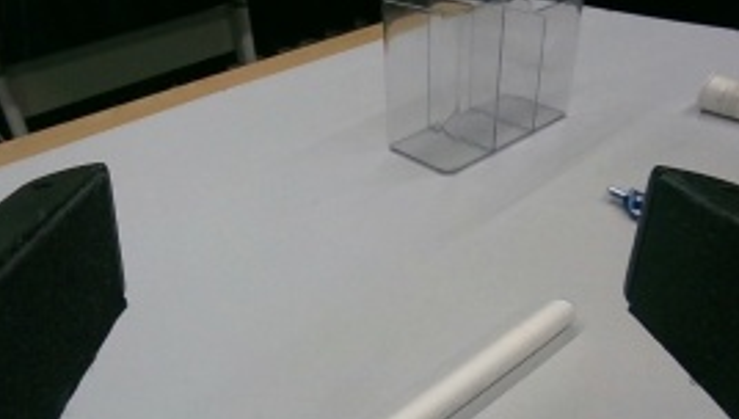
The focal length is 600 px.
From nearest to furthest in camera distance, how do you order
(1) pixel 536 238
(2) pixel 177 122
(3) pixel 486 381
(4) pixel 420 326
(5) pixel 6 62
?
(3) pixel 486 381 < (4) pixel 420 326 < (1) pixel 536 238 < (2) pixel 177 122 < (5) pixel 6 62

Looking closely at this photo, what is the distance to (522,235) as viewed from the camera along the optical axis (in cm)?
32.5

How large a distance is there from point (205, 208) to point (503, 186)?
183 millimetres

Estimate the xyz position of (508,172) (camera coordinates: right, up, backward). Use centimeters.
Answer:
(8.7, 2.3, -38.3)

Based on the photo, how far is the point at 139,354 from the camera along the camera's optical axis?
26.5 cm

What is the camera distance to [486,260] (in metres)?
0.310

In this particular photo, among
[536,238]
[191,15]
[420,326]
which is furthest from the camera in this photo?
[191,15]

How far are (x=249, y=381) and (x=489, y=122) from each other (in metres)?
0.229

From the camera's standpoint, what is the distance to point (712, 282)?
0.280 feet

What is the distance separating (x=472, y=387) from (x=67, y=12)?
207.3 cm

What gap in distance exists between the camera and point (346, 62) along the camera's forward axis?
1.900 ft

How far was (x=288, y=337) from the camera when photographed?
270mm

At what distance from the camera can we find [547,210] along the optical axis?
1.126ft

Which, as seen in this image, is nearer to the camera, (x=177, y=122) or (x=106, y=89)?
(x=177, y=122)

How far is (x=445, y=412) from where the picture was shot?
0.737 ft

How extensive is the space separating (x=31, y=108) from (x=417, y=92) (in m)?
1.652

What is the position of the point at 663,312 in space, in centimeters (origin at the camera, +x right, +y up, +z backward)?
(4.5, -1.6, -9.5)

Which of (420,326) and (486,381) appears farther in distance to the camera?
(420,326)

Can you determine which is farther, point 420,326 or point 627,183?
point 627,183

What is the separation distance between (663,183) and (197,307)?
24.1 centimetres

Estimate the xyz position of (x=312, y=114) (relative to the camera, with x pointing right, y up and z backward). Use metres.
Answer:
(-0.046, 0.076, -0.478)

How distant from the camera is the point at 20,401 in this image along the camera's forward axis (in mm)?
66

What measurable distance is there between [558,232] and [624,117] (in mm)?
157
